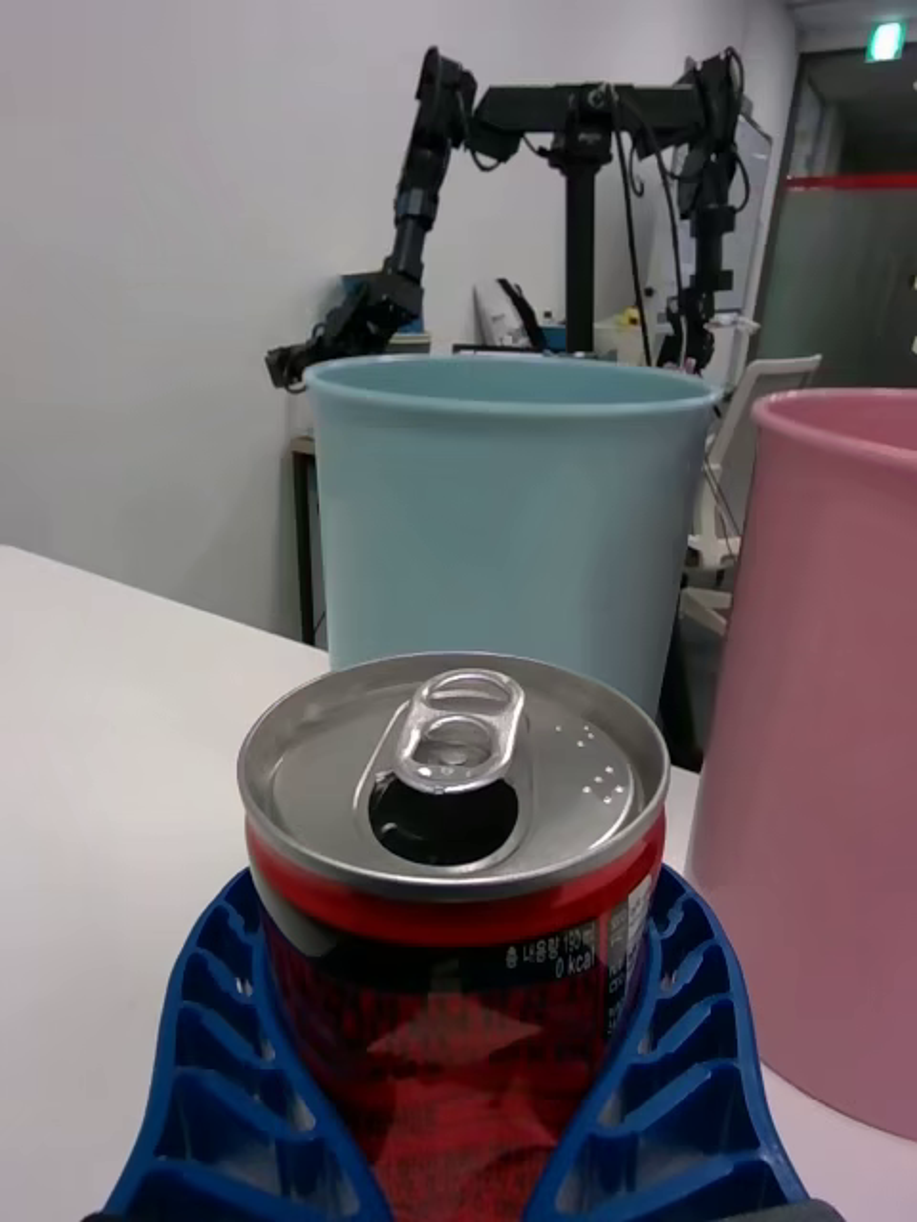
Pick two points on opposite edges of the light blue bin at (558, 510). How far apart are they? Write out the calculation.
Real size ≈ 14.0 cm
Edges: (319, 491), (685, 546)
Size in pixels = √((685 - 319)² + (546 - 491)²) = 370 px
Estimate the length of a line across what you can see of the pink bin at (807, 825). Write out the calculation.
Real size ≈ 24.9 cm
Edges: (802, 392), (802, 1089)
Size in pixels = 1089 - 392 = 697 px
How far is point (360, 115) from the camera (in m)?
1.771
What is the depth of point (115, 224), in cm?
132.8
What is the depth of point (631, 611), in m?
0.272
